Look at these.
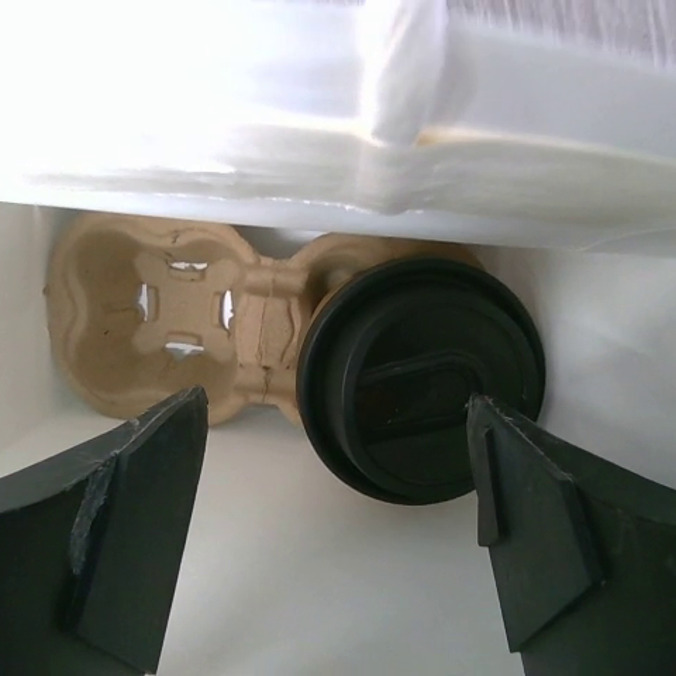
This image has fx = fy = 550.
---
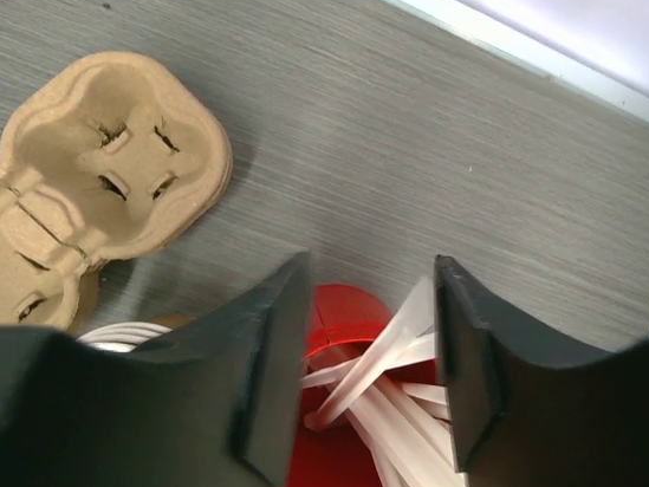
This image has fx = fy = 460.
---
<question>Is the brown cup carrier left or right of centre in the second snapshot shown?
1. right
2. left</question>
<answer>2</answer>
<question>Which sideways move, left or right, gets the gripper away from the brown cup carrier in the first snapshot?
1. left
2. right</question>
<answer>2</answer>
